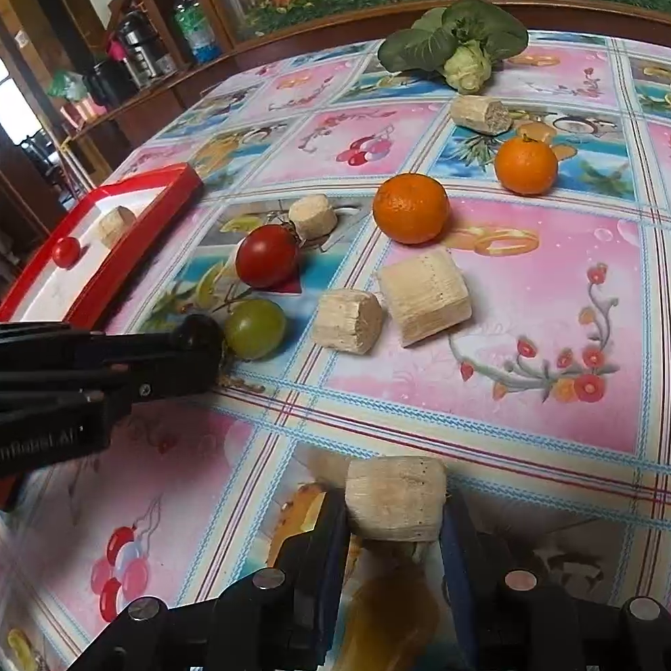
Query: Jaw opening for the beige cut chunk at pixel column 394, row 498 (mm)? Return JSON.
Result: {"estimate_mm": 27}
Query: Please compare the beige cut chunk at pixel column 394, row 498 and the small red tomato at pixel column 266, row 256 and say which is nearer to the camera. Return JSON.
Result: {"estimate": "beige cut chunk"}
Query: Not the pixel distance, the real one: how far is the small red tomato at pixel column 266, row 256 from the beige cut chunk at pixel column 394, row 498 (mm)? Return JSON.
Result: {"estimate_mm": 132}
